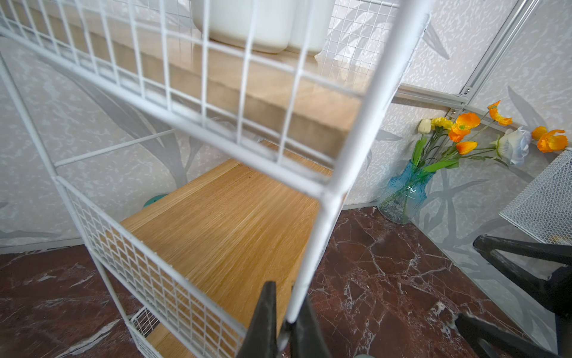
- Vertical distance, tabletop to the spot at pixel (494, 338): 30.6 cm.
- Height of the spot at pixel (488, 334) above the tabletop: 30.5 cm.
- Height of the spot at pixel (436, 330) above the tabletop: 0.0 cm.
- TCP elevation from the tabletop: 33.8 cm.
